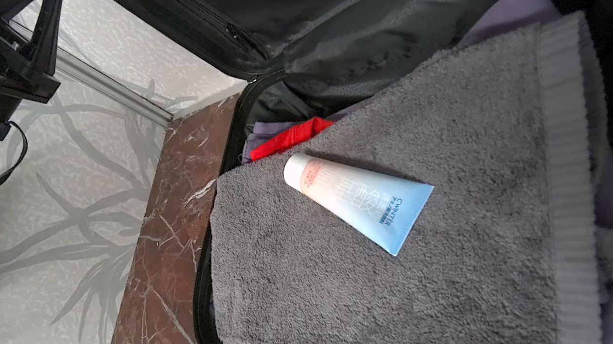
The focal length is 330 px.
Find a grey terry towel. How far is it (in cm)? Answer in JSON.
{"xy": [468, 318], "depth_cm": 19.8}
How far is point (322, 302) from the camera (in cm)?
25.8
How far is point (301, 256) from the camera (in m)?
0.290
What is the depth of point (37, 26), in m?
0.286
